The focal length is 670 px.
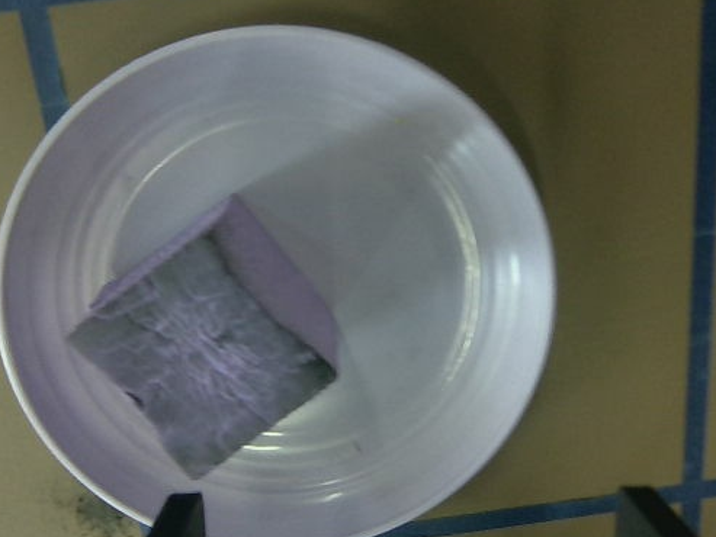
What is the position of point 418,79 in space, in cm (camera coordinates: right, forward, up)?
(2.0, 22.4, 6.4)

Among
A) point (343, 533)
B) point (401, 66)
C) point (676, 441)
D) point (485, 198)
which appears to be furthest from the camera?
point (676, 441)

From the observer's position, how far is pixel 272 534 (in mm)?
272

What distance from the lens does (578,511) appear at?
0.306 meters

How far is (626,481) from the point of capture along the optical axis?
303 millimetres

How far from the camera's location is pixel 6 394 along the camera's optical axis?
27.3cm

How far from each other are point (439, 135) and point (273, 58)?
6.3 centimetres

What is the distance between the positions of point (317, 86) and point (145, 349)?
106mm

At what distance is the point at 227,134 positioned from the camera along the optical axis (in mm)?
243

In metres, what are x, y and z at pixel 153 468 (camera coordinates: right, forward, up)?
(-0.082, 0.270, -0.080)

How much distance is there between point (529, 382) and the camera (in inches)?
10.04

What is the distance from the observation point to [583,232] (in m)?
0.267

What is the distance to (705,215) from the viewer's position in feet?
0.880

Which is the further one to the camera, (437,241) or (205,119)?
(437,241)

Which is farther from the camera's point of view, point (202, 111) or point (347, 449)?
point (347, 449)

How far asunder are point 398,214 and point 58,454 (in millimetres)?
156

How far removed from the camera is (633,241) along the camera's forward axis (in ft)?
0.884

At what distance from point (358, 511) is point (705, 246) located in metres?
0.178

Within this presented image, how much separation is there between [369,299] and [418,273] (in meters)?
0.022

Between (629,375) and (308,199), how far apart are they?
15.6 cm

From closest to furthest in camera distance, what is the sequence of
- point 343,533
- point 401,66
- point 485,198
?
1. point 401,66
2. point 485,198
3. point 343,533

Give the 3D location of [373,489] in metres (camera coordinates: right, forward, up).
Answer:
(0.007, 0.279, -0.092)

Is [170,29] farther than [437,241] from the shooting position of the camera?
No
